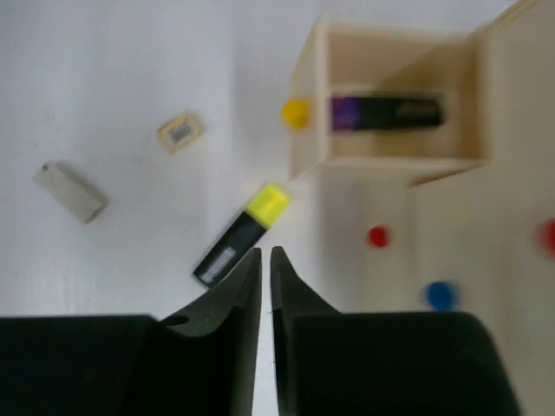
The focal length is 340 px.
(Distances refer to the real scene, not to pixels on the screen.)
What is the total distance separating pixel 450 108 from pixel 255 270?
0.201 meters

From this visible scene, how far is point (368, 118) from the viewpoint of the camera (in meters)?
0.232

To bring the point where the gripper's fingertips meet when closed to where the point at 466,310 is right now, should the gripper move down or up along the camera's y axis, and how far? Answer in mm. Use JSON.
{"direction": "down", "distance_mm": 38}

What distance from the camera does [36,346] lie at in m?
0.032

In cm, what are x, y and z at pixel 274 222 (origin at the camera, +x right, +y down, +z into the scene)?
(-0.4, 1.1, 31.5)

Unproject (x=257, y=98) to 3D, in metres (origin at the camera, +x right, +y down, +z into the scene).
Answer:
(-0.020, -0.105, 0.322)

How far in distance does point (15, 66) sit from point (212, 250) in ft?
0.737

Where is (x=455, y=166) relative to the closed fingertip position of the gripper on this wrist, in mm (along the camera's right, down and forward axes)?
(103, -43, 39)

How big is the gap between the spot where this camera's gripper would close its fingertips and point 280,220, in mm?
168

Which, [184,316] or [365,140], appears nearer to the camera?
[184,316]

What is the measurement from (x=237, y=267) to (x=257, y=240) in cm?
18.3

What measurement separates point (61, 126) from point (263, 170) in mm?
175

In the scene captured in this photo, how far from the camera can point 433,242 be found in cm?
22.4

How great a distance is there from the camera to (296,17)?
337mm

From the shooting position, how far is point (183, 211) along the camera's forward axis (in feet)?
0.982

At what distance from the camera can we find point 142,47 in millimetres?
305

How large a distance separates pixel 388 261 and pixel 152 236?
7.85 inches

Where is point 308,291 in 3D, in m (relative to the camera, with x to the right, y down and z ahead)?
(0.008, 0.023, 0.095)

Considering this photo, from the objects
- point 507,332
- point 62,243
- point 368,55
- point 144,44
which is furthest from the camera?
point 144,44

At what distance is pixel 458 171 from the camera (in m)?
0.200

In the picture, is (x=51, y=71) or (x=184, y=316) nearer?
(x=184, y=316)

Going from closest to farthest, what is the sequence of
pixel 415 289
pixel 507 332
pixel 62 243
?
pixel 507 332 → pixel 415 289 → pixel 62 243

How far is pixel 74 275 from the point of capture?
27.7cm

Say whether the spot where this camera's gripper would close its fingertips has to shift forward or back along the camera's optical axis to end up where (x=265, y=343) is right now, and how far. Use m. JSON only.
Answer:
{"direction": "back", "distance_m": 0.106}

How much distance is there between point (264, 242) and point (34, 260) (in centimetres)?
18.8

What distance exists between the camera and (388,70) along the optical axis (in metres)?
0.220

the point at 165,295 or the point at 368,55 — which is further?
the point at 165,295
